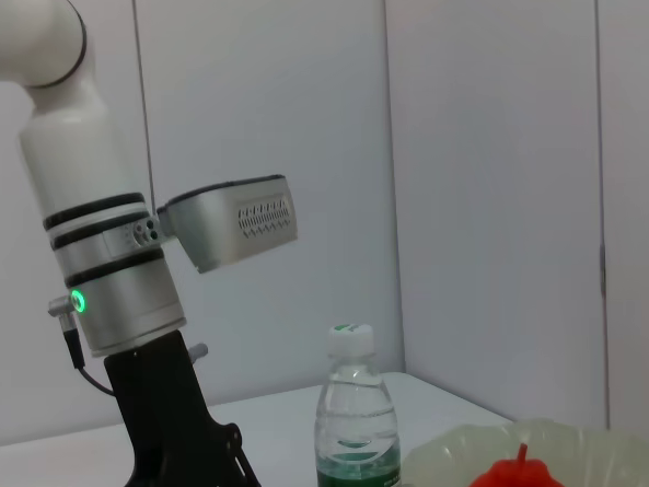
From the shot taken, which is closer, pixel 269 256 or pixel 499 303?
pixel 499 303

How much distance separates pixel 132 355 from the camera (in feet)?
1.348

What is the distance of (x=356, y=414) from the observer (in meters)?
0.449

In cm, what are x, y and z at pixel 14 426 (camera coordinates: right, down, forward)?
(-36.6, 21.6, 79.5)

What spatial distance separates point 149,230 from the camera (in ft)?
1.387

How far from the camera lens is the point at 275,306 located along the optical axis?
917 millimetres

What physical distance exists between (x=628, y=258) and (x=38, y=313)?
2.128 ft

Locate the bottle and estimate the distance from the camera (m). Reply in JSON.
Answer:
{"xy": [356, 433], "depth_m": 0.445}

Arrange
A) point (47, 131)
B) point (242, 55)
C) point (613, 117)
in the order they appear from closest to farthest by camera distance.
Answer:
point (47, 131), point (613, 117), point (242, 55)

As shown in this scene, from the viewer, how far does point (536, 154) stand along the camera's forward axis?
26.83 inches

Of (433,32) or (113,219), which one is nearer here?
(113,219)

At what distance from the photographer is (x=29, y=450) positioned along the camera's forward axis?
29.82 inches

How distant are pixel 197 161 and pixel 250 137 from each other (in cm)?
7.8

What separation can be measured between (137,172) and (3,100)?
0.165 m

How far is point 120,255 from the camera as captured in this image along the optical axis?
411mm

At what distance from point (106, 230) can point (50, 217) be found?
3.6cm

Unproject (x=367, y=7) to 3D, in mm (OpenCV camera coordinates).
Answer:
(61, -335, 947)

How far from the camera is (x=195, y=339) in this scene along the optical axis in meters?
0.876
